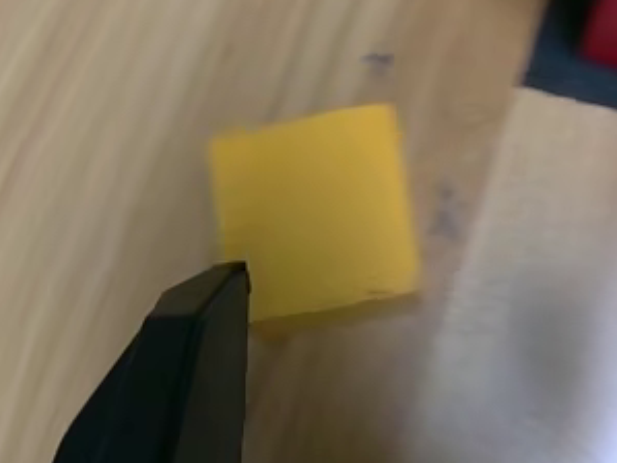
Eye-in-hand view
Taking depth into account, the spot at [306, 67] and the spot at [539, 253] are 3 inches apart.
The distance between the lens and the yellow block seen at [312, 209] is 6 inches.
The depth at the spot at [537, 410] is 7 inches.
Taking depth into account, the spot at [537, 410] and the yellow block seen at [312, 209] are 3 inches apart.
